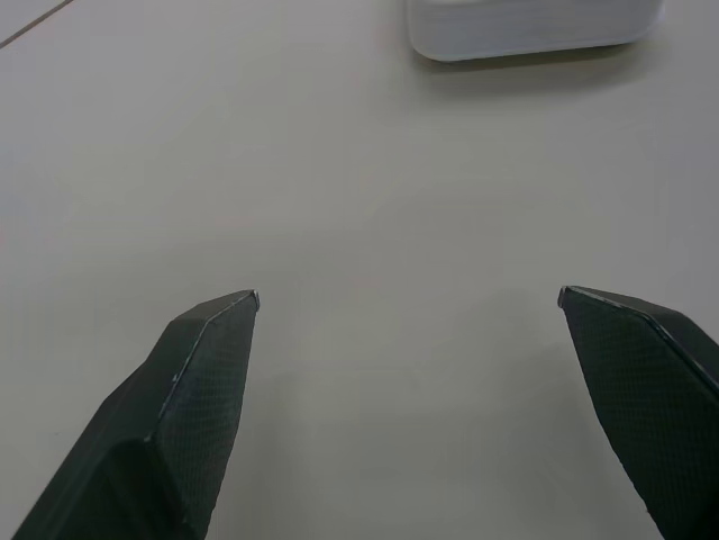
> i need the depth for the white box at 534,27
(Unit: centimetres) Just the number.
14
> Depth comparison between point 580,317 and point 36,510: which is farther?
point 580,317
> Along the viewing direction, how far away is point 683,416? (Unit: centimetres) Just the number.
6
> Say the depth of point 669,397. (Unit: centimetres) Just the number.
7
> Are the camera and point 684,343 separated by more than 10 cm?
No
> Can you tell how far point 673,520 is from the camera? (Unit: centimetres) Just the number.
7
> Check: point 123,434 nearer than 10 cm to camera?
Yes
